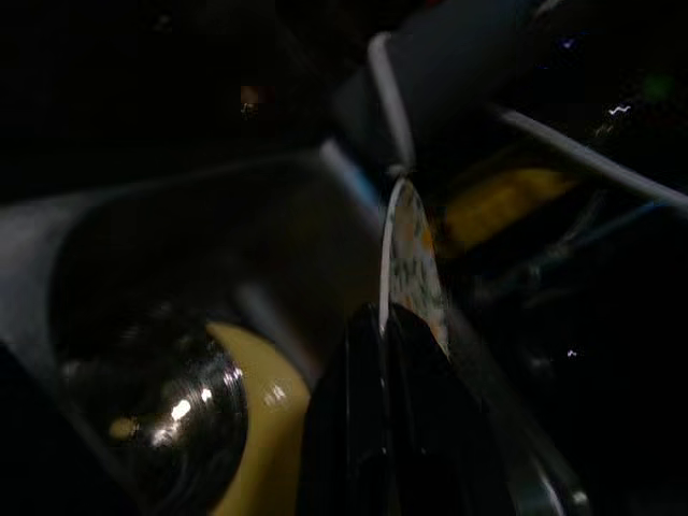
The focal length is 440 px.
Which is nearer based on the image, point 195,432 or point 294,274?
point 195,432

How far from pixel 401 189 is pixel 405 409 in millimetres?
126

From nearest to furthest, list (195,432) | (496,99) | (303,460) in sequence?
(303,460) < (195,432) < (496,99)

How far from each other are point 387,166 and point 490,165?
0.111 m

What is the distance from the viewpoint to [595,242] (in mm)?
438

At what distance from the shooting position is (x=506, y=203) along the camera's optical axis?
444mm

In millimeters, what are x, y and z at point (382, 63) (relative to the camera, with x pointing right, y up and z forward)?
(36, 180, 421)

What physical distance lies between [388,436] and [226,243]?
39.6 centimetres

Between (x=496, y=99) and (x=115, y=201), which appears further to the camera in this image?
(x=496, y=99)

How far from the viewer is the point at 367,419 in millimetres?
74

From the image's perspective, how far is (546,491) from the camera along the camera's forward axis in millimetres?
444

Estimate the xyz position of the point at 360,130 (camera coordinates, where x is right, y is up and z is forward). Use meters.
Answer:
(0.016, 0.121, 0.438)

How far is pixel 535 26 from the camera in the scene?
1.182ft

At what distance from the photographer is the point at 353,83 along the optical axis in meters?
0.454

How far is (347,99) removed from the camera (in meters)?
0.452

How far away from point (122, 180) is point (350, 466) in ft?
0.655

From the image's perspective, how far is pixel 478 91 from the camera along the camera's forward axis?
39.9 cm

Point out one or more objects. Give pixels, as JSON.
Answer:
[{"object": "shiny steel bowl", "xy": [162, 407]}, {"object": "plate", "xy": [406, 259]}]
